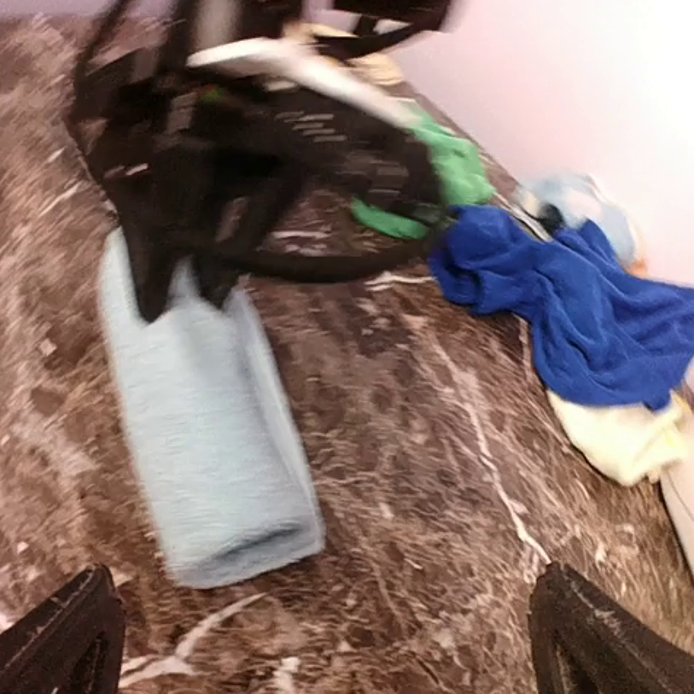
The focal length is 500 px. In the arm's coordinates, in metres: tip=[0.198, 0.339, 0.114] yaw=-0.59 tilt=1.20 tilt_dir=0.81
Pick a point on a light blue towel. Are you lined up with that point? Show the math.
Light blue towel: pixel (210, 430)
Going straight down, the gripper lands at: (220, 645)
Error right in the picture ≈ -0.022 m
Error up in the picture ≈ 0.061 m
Picture right, in the arm's axes = (cos(yaw), sin(yaw)) = (cos(-0.59), sin(-0.59)) = (0.831, -0.556)
Picture up, in the arm's axes = (-sin(yaw), cos(yaw)) = (0.556, 0.831)
Move = error right * picture right + error up * picture up = -0.022 * (0.831, -0.556) + 0.061 * (0.556, 0.831) = (0.016, 0.063) m
Target = tip + move = (0.198, 0.339) + (0.016, 0.063) = (0.214, 0.402) m
Distance to move = sqrt(0.016^2 + 0.063^2) = 0.065 m
Lined up (within 0.02 m)? 0.065 >= 0.02, so no
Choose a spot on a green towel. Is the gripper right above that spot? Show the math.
Green towel: pixel (457, 161)
Going straight down, the gripper lands at: (220, 645)
Error right in the picture ≈ 0.150 m
Error up in the picture ≈ 0.383 m
Picture right, in the arm's axes = (cos(yaw), sin(yaw)) = (cos(-0.59), sin(-0.59)) = (0.831, -0.556)
Picture up, in the arm's axes = (-sin(yaw), cos(yaw)) = (0.556, 0.831)
Move = error right * picture right + error up * picture up = 0.150 * (0.831, -0.556) + 0.383 * (0.556, 0.831) = (0.338, 0.235) m
Target = tip + move = (0.198, 0.339) + (0.338, 0.235) = (0.536, 0.574) m
Distance to move = sqrt(0.338^2 + 0.235^2) = 0.412 m
Lined up (within 0.02 m)? 0.412 >= 0.02, so no
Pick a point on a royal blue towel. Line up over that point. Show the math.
Royal blue towel: pixel (615, 333)
Going straight down, the gripper lands at: (220, 645)
Error right in the picture ≈ 0.265 m
Error up in the picture ≈ 0.211 m
Picture right, in the arm's axes = (cos(yaw), sin(yaw)) = (cos(-0.59), sin(-0.59)) = (0.831, -0.556)
Picture up, in the arm's axes = (-sin(yaw), cos(yaw)) = (0.556, 0.831)
Move = error right * picture right + error up * picture up = 0.265 * (0.831, -0.556) + 0.211 * (0.556, 0.831) = (0.338, 0.028) m
Target = tip + move = (0.198, 0.339) + (0.338, 0.028) = (0.536, 0.367) m
Distance to move = sqrt(0.338^2 + 0.028^2) = 0.339 m
Lined up before moving (within 0.02 m)? 0.339 >= 0.02, so no
